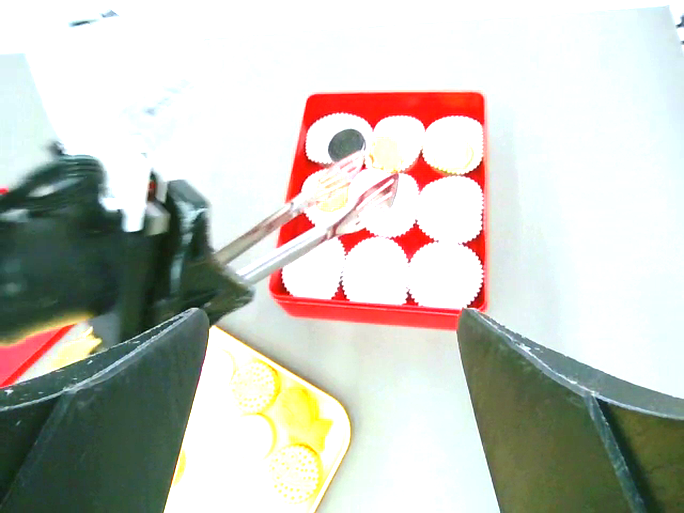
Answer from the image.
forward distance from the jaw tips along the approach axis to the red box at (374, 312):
13.2 centimetres
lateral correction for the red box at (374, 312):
3.4 centimetres right
